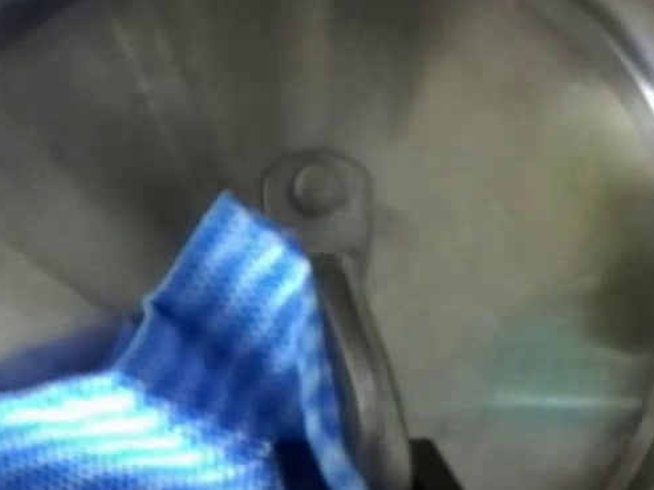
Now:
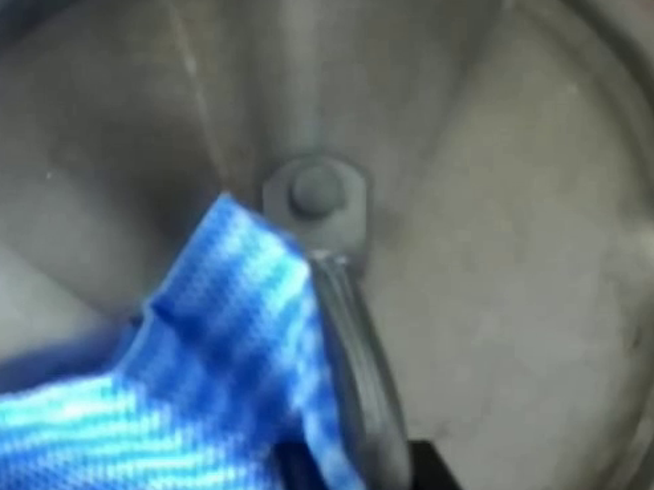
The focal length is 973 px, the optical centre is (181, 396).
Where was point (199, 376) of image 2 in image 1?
moved
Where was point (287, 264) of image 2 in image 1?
moved
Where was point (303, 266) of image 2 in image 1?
moved
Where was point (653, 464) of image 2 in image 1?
moved
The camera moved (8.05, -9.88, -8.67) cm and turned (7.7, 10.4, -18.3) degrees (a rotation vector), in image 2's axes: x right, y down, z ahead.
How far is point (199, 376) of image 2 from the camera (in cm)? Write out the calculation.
Match in image 1: it moved, so can't triangulate
Depth ≈ 18.1 cm
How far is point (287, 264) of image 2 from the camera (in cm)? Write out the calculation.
Match in image 1: it moved, so can't triangulate
Depth ≈ 17.1 cm
